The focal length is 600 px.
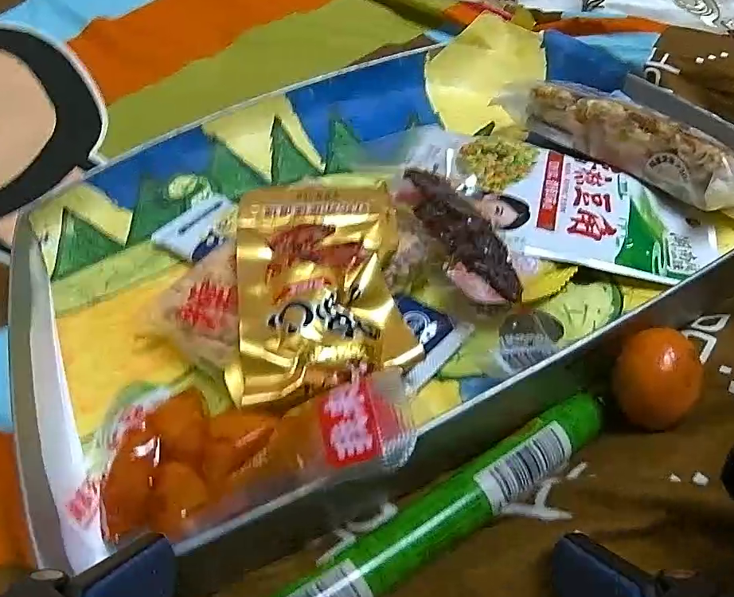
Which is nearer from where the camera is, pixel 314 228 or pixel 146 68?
pixel 314 228

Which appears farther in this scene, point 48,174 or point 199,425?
point 48,174

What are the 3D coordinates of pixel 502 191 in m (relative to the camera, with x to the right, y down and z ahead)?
(0.062, -0.050, 0.264)

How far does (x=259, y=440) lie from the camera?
15.8 centimetres

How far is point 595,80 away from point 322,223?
218 mm

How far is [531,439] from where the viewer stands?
0.582 feet

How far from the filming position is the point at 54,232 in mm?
311

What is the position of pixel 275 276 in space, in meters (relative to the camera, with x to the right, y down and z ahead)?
(-0.032, -0.008, 0.210)

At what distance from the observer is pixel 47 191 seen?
1.109 ft

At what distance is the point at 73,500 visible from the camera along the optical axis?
183 mm

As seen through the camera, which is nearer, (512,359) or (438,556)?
(438,556)

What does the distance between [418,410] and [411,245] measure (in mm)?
68

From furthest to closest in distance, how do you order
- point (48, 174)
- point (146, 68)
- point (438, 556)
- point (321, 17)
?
point (321, 17) → point (146, 68) → point (48, 174) → point (438, 556)

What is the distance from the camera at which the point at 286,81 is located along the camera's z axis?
0.414 m

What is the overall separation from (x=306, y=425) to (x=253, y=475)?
0.060 feet

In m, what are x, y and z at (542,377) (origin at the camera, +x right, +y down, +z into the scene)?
(0.054, 0.023, 0.174)

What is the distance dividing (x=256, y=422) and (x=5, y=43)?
43.2cm

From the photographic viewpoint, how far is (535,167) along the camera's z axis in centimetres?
27.6

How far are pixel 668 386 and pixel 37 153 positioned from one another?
0.391m

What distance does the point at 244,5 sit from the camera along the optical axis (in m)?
0.448

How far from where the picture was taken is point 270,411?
0.583ft

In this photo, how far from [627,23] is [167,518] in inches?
16.16

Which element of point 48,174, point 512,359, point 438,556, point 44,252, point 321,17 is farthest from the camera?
point 321,17
